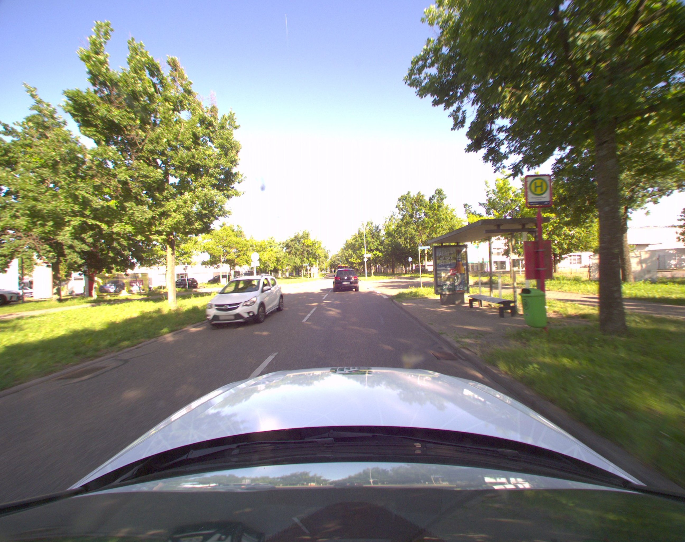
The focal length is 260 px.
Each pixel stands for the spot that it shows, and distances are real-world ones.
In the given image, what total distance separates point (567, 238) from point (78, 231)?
39549mm

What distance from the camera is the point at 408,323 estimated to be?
298 inches

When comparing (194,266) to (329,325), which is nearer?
(329,325)

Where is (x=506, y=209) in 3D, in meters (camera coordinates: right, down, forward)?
(13.32, -4.93, 21.42)

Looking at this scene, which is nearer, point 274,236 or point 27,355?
point 27,355

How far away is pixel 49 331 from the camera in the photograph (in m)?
7.78

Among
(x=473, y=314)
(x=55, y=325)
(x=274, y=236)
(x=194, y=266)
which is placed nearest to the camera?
(x=473, y=314)

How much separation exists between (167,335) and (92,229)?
8.70 metres

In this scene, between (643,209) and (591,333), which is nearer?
(591,333)

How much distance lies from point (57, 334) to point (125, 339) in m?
2.60

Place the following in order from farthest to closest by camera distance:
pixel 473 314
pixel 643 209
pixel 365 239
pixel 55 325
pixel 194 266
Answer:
pixel 365 239
pixel 194 266
pixel 643 209
pixel 55 325
pixel 473 314

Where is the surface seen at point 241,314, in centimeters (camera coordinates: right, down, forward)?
(-339, 140, 821)

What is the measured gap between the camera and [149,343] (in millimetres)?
6391

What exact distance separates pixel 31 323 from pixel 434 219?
37800mm

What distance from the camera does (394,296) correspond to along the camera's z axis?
1346 centimetres

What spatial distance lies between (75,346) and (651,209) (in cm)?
1786

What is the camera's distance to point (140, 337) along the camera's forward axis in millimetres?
6573

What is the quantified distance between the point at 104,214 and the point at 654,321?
1700 cm

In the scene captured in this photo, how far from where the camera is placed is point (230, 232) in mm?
39422

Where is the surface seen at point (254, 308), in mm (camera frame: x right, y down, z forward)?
(-3004, 1231, 8263)

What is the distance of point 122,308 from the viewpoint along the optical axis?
40.1ft

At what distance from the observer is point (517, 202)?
18790mm

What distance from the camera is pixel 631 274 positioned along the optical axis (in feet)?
45.5
